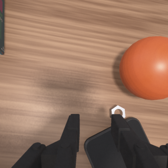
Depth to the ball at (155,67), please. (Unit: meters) 0.124m
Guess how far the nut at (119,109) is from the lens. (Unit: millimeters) 168mm
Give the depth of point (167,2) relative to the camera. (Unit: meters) 0.216m
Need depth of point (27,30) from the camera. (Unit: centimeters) 17.6cm
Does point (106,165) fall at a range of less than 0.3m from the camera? yes
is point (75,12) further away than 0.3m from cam no
